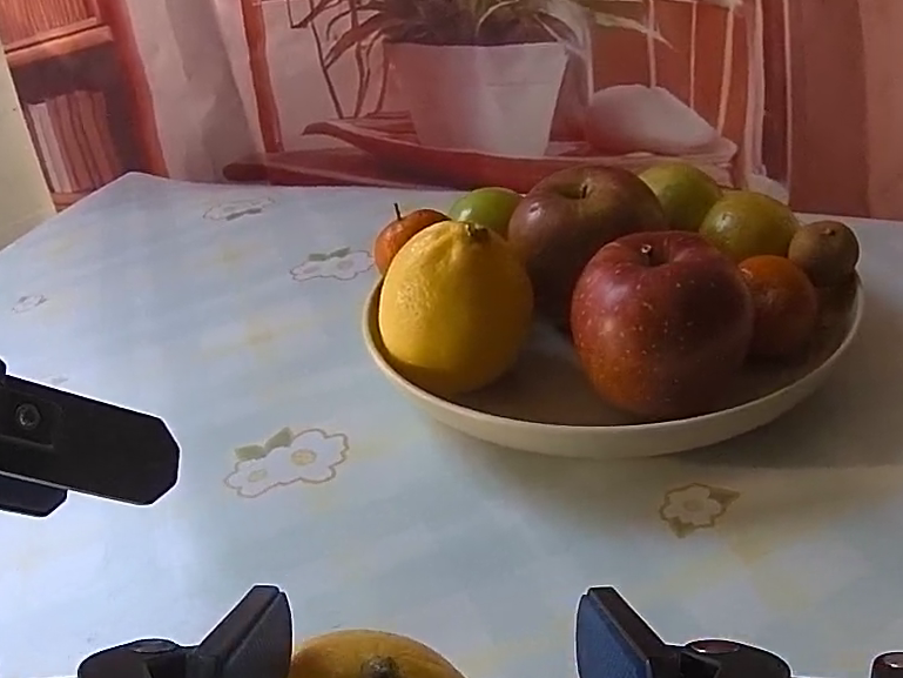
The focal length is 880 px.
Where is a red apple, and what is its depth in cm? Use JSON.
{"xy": [658, 308], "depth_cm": 26.0}
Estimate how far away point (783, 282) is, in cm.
29.7
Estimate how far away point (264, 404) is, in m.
0.353
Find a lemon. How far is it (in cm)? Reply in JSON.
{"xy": [456, 293], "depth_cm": 29.3}
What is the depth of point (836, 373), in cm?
30.8
